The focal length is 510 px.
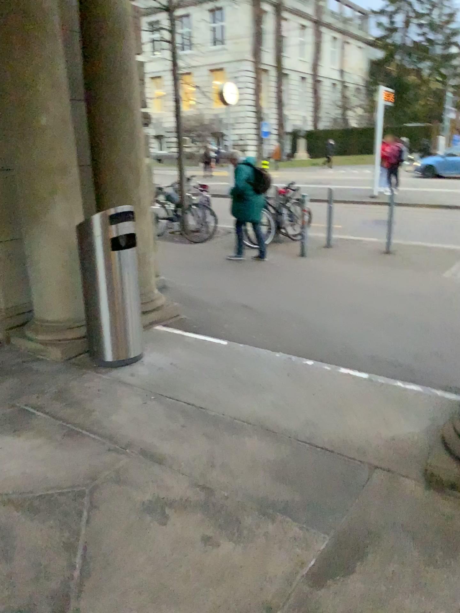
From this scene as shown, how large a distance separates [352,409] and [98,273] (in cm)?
175

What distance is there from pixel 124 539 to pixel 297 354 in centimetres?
230

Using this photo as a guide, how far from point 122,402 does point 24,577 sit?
122 centimetres

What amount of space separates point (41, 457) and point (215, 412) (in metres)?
0.90

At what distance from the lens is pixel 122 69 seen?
142 inches

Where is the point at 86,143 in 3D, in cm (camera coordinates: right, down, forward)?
(-113, -124, 403)

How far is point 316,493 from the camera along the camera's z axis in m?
2.07

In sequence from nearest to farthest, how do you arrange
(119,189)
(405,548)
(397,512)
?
1. (405,548)
2. (397,512)
3. (119,189)

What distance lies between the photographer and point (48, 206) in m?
3.37

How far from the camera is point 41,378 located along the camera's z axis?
127 inches

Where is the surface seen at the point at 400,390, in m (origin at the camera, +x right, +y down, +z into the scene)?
(1.00, 0.53, 2.96)

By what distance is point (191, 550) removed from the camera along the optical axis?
180 cm

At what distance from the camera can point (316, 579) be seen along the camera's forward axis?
1.68 metres

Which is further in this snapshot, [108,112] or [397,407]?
[108,112]

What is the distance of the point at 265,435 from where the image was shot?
8.23ft

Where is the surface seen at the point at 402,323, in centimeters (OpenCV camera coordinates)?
(155, 21, 453)

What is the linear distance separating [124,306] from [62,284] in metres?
0.49

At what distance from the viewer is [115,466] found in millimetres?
2289

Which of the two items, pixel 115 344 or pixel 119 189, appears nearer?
pixel 115 344

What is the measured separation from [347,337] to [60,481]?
269cm

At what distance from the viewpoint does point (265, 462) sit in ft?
7.53

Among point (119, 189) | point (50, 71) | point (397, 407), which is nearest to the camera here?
point (397, 407)
